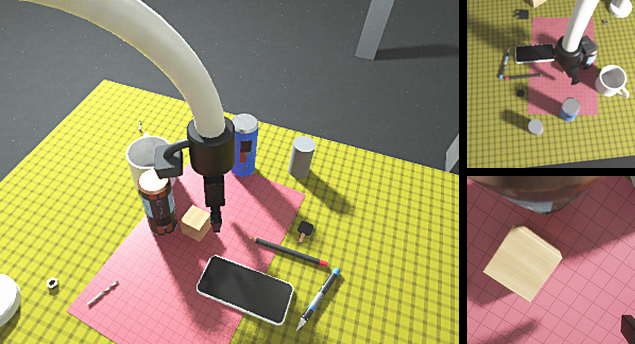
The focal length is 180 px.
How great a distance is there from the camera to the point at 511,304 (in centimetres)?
17.3

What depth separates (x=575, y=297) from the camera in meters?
0.172

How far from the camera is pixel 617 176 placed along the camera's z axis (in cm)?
14.8

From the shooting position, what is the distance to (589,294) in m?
0.172

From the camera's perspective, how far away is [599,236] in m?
0.160

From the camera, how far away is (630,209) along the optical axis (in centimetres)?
15.5

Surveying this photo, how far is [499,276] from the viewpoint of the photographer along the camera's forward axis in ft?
0.408

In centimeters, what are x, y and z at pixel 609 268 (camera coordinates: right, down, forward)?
(5.4, 0.7, 16.6)

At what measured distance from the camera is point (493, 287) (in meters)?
0.169

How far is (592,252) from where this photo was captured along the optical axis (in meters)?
0.163
